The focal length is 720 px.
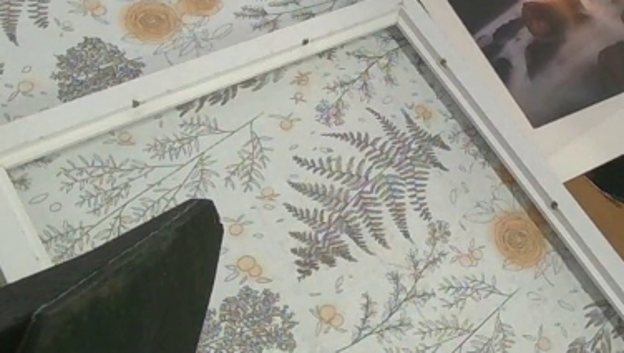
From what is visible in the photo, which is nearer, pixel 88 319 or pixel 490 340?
pixel 88 319

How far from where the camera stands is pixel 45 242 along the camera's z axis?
457 mm

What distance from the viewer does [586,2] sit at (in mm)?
641

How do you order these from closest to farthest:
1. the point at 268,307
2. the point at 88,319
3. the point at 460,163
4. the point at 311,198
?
the point at 88,319 < the point at 268,307 < the point at 311,198 < the point at 460,163

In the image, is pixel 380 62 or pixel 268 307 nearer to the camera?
pixel 268 307

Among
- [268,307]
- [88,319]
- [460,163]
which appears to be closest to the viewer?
[88,319]

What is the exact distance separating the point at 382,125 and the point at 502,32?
0.514ft

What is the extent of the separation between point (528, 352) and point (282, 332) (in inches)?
6.44

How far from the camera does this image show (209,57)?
1.674 ft

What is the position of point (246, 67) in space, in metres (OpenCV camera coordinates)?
(-0.044, -0.078, 0.516)

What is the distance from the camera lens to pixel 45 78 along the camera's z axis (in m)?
0.508

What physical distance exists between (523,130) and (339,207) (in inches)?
6.67

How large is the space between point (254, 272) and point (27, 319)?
379mm

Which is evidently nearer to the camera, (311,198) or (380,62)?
(311,198)

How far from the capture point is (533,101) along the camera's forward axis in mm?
570

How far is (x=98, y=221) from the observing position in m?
0.467

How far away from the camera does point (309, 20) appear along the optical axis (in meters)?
0.541

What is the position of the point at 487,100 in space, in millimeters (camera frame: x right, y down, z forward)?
(136, -59, 537)

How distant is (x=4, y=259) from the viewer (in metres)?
0.430

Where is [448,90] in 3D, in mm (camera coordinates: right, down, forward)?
(108, -67, 550)

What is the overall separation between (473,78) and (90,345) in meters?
0.484

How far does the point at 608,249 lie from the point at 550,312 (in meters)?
0.063

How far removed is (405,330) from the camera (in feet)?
1.528
